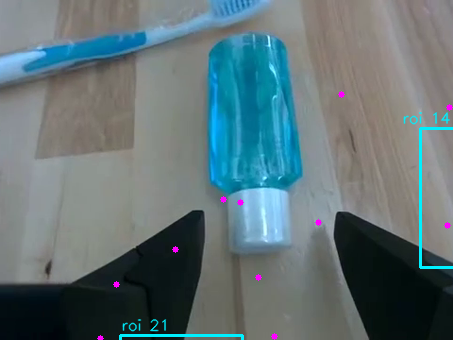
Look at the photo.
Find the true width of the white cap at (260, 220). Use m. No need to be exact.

I'd say 0.02 m.

